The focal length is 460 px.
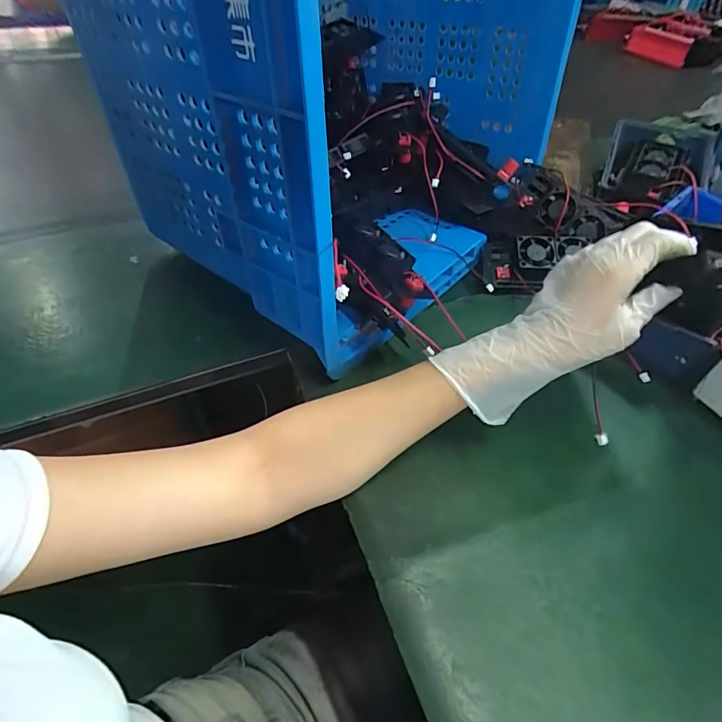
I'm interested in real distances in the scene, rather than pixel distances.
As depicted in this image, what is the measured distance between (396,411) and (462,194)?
31.7cm

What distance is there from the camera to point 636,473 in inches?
13.99

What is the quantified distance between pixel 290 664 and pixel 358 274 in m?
0.365

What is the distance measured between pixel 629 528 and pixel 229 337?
37.5cm

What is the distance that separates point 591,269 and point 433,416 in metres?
0.147

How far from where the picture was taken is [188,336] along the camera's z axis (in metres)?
0.455

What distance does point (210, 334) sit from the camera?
450 millimetres

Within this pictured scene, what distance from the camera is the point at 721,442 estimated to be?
0.377 meters

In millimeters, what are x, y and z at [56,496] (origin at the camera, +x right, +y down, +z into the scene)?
(-152, 67, 226)

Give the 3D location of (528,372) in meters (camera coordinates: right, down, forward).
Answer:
(0.118, 0.008, 0.319)

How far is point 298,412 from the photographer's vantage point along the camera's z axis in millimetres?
336

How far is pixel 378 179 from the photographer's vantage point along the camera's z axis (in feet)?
1.721

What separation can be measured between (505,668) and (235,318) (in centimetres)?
35.2

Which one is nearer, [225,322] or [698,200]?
[225,322]

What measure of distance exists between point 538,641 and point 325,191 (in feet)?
1.025

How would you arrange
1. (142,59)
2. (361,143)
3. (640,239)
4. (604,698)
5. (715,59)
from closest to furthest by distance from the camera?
(604,698)
(640,239)
(142,59)
(361,143)
(715,59)

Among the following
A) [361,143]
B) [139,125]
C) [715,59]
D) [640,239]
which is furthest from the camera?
[715,59]

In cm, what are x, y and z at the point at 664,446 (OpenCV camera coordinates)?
(24.7, 7.0, 36.9)

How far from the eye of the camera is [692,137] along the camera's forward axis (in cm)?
59.5

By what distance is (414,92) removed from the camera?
0.557 metres

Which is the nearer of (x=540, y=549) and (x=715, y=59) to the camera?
(x=540, y=549)

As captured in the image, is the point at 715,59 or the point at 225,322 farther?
the point at 715,59

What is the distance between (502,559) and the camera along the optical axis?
312mm
